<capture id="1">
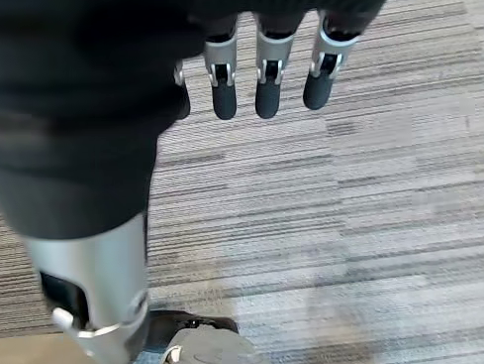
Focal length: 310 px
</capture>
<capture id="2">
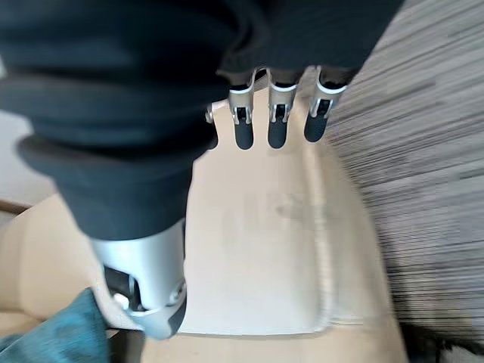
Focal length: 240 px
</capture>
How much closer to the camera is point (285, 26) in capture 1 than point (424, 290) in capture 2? 37.2 cm.
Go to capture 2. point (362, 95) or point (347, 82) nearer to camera Point (347, 82).
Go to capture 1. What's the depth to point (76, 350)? 43.5 cm.
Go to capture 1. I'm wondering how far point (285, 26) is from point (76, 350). 51.0 cm.
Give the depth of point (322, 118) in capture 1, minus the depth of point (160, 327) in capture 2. 58.7 cm.
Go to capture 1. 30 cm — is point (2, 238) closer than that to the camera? No.
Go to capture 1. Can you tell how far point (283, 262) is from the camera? 58.7 cm.
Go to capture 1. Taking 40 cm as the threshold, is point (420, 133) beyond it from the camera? Yes.
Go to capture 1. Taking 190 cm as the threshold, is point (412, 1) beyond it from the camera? No.
